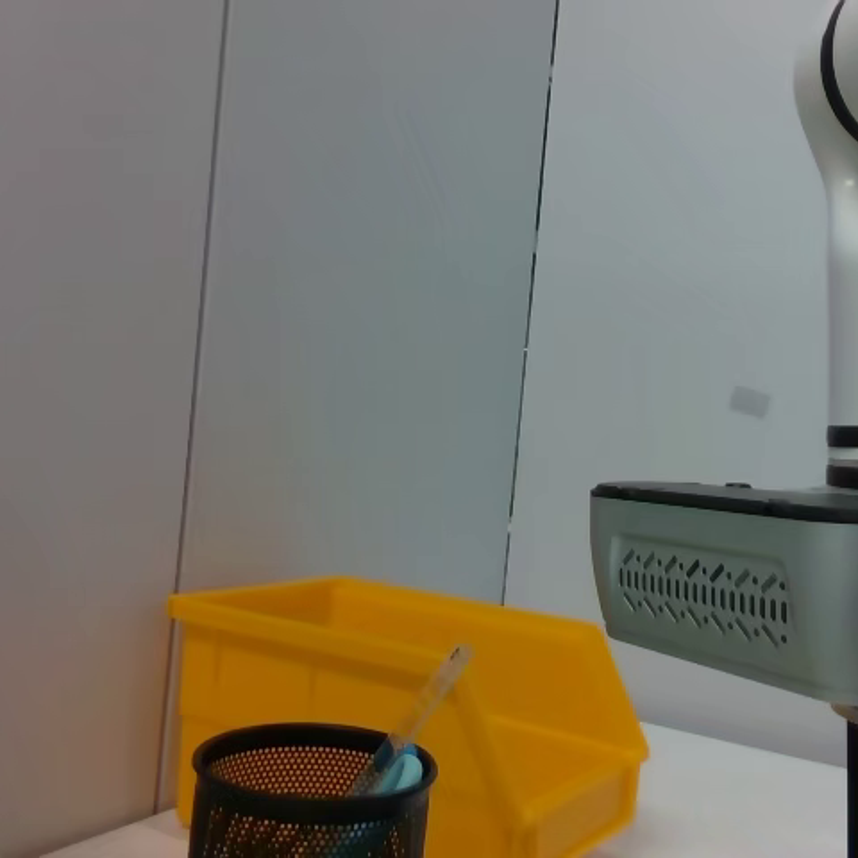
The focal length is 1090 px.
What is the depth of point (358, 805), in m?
0.34
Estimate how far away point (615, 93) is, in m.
0.93
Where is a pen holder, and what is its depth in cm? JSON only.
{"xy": [292, 812], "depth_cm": 33.9}
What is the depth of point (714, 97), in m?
0.90
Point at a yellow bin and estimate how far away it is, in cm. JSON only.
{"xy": [535, 740], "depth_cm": 60.0}
